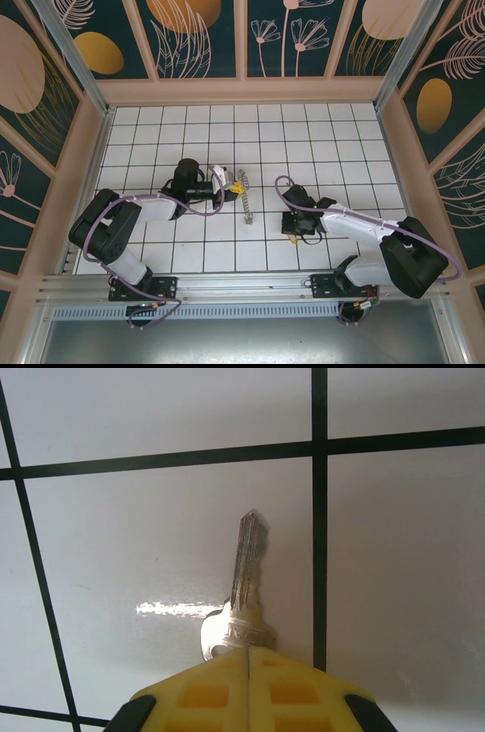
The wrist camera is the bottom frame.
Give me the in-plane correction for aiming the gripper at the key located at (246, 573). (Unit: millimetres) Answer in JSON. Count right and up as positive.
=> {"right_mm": -1, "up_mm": 26}
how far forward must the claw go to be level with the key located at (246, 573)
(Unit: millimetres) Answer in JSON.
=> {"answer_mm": 12}
